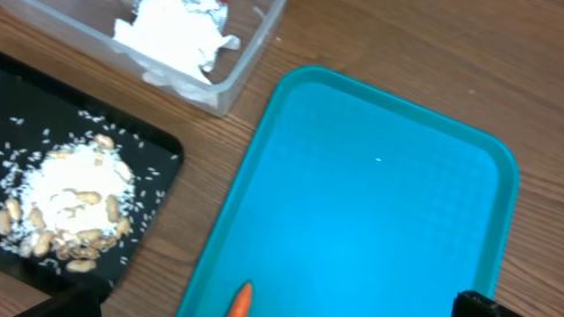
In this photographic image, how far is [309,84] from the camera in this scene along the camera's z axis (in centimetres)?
45.2

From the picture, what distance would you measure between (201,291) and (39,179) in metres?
0.210

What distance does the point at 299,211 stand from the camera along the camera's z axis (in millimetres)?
411

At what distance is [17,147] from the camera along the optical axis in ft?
1.302

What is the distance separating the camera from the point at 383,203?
0.423 meters

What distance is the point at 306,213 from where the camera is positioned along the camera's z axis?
0.411 m

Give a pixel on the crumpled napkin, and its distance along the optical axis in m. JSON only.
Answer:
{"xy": [178, 31], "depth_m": 0.413}

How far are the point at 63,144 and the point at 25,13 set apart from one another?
14.0 cm

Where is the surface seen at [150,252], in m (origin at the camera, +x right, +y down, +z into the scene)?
(-0.140, 0.100, 0.386)

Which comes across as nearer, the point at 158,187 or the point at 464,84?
the point at 158,187

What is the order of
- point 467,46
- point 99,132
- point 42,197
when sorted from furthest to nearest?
point 467,46 → point 99,132 → point 42,197

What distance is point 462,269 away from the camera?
412 mm

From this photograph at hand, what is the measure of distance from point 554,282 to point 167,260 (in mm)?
439

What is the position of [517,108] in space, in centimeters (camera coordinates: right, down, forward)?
(30.0, -6.3, 47.7)

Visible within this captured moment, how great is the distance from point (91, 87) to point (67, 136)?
0.064m

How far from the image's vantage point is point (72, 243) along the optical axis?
374mm

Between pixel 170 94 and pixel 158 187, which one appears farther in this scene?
pixel 170 94

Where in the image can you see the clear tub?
[251, 37]

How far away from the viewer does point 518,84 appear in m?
0.486
